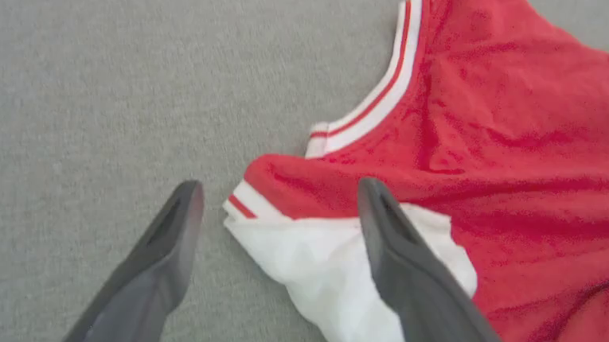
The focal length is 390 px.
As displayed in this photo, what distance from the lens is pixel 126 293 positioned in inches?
2.70

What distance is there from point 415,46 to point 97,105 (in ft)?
0.655

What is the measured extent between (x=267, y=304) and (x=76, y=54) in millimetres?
192

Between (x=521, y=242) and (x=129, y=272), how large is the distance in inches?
7.66

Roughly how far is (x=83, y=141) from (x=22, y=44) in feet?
0.310

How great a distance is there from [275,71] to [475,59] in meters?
0.120

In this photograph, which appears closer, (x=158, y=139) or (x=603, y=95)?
(x=158, y=139)

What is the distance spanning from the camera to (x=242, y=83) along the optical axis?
0.233 metres

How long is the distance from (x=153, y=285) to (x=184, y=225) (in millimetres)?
17

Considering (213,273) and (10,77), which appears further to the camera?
(10,77)

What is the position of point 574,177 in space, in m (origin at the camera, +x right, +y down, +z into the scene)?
(0.141, 0.003, 0.215)

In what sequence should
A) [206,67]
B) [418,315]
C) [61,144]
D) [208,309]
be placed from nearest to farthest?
[418,315] < [208,309] < [61,144] < [206,67]

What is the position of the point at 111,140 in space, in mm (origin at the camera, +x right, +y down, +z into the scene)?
(-105, -17, 201)

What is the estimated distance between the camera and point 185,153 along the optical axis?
0.203m

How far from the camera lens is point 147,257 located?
0.252ft

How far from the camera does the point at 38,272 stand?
165mm

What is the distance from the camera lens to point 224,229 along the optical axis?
18.8 cm

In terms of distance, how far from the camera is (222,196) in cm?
19.5

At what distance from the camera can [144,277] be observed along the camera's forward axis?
0.072m

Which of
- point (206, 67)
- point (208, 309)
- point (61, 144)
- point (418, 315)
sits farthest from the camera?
point (206, 67)

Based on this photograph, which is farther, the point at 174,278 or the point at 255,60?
the point at 255,60

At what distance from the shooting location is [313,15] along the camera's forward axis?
0.903ft

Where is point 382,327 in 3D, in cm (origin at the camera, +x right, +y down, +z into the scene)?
(3.1, 6.2, 16.0)
